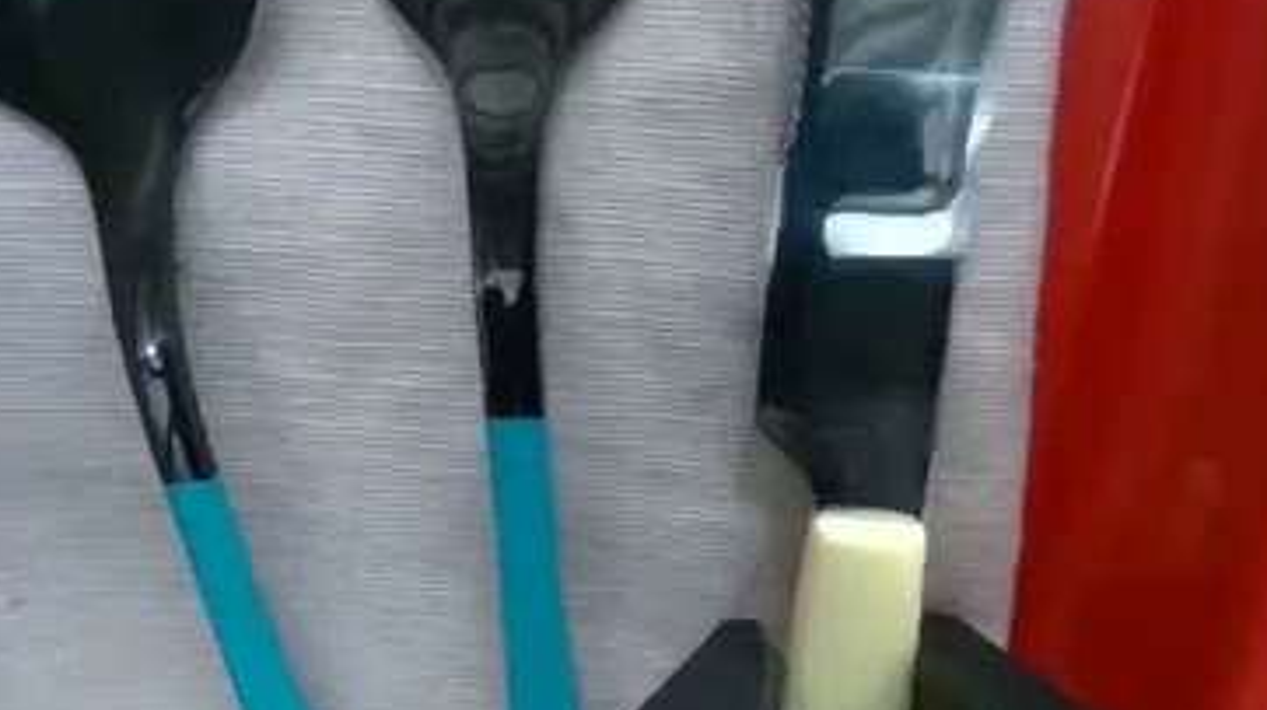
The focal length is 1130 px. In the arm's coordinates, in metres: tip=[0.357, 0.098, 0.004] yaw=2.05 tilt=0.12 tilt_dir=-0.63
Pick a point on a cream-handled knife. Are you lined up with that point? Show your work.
Cream-handled knife: pixel (848, 568)
Spot straight below the gripper: (829, 661)
Offset right in the picture: about 0.002 m
Offset up in the picture: about 0.014 m
Picture right, in the arm's axes = (cos(yaw), sin(yaw)) = (cos(2.05), sin(2.05)) = (-0.461, 0.887)
Picture up, in the arm's axes = (-sin(yaw), cos(yaw)) = (-0.887, -0.461)
Move = offset right * picture right + offset up * picture up = 0.002 * (-0.461, 0.887) + 0.014 * (-0.887, -0.461) = (-0.013, -0.005) m
Target = tip + move = (0.357, 0.098) + (-0.013, -0.005) = (0.344, 0.093) m
Length of the move = sqrt((-0.013)^2 + (-0.005)^2) = 0.014 m
Lined up (within 0.02 m)? 0.014 < 0.02, so yes
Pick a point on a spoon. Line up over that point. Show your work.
Spoon: pixel (141, 169)
Spot straight below the gripper: (829, 661)
Offset right in the picture: about -0.060 m
Offset up in the picture: about 0.046 m
Picture right, in the arm's axes = (cos(yaw), sin(yaw)) = (cos(2.05), sin(2.05)) = (-0.461, 0.887)
Picture up, in the arm's axes = (-sin(yaw), cos(yaw)) = (-0.887, -0.461)
Move = offset right * picture right + offset up * picture up = -0.060 * (-0.461, 0.887) + 0.046 * (-0.887, -0.461) = (-0.013, -0.074) m
Target = tip + move = (0.357, 0.098) + (-0.013, -0.074) = (0.344, 0.024) m
Length of the move = sqrt((-0.013)^2 + (-0.074)^2) = 0.075 m
Lined up already (within 0.02 m)? 0.075 >= 0.02, so no
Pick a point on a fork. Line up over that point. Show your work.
Fork: pixel (484, 152)
Spot straight below the gripper: (829, 661)
Offset right in the picture: about -0.031 m
Offset up in the picture: about 0.047 m
Picture right, in the arm's axes = (cos(yaw), sin(yaw)) = (cos(2.05), sin(2.05)) = (-0.461, 0.887)
Picture up, in the arm's axes = (-sin(yaw), cos(yaw)) = (-0.887, -0.461)
Move = offset right * picture right + offset up * picture up = -0.031 * (-0.461, 0.887) + 0.047 * (-0.887, -0.461) = (-0.027, -0.049) m
Target = tip + move = (0.357, 0.098) + (-0.027, -0.049) = (0.330, 0.049) m
Length of the move = sqrt((-0.027)^2 + (-0.049)^2) = 0.056 m
Lined up already (within 0.02 m)? 0.056 >= 0.02, so no
